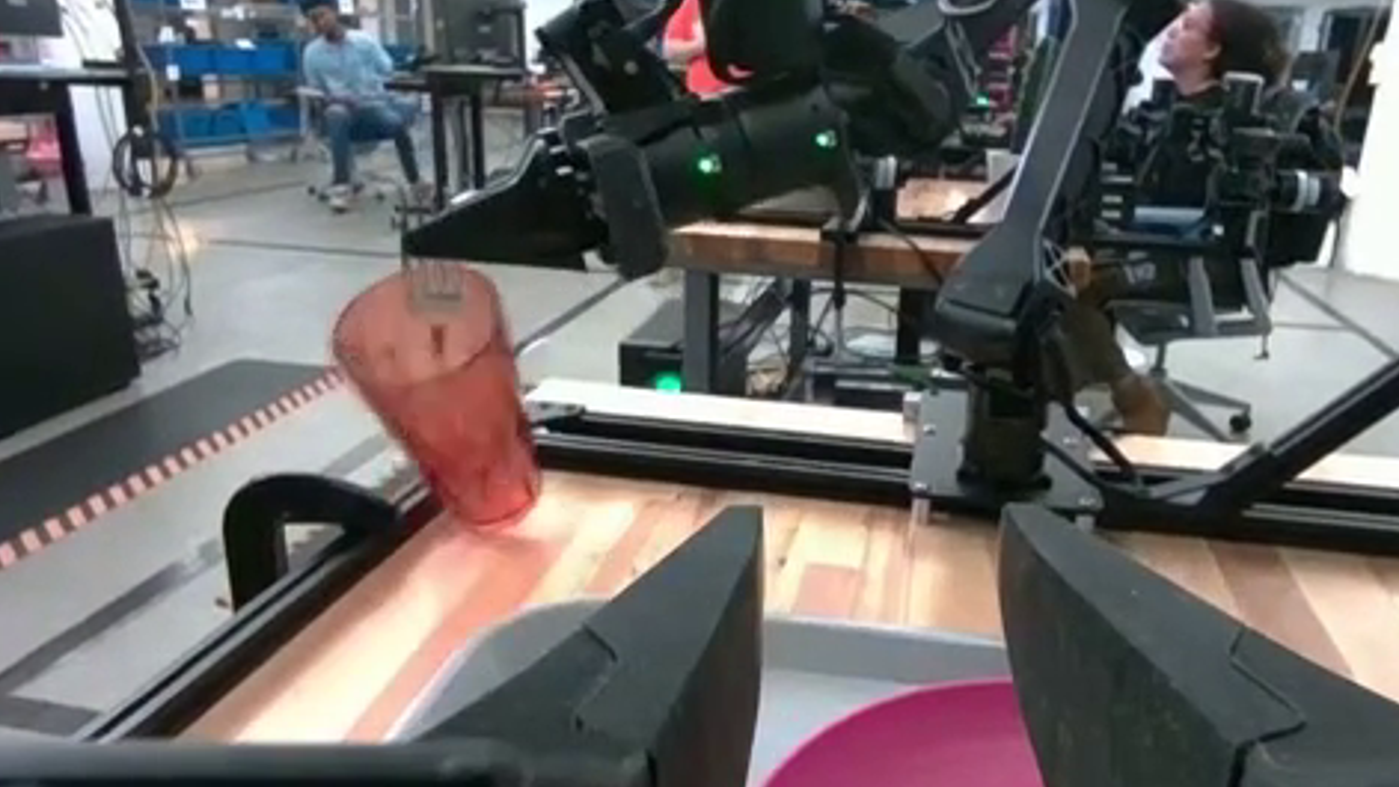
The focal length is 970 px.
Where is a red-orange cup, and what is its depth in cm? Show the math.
Position in the image: (420, 343)
Edges: (396, 438), (513, 350)
Size in pixels = sqrt((513 - 396)^2 + (438 - 350)^2) = 146 px
Physical size ≈ 7.4 cm
Depth = focal length * physical size / size in pixels = 970 * 7.4 / 146 = 49.2 cm
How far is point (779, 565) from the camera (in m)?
0.579
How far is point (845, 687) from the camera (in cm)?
46.7
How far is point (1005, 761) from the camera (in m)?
0.419
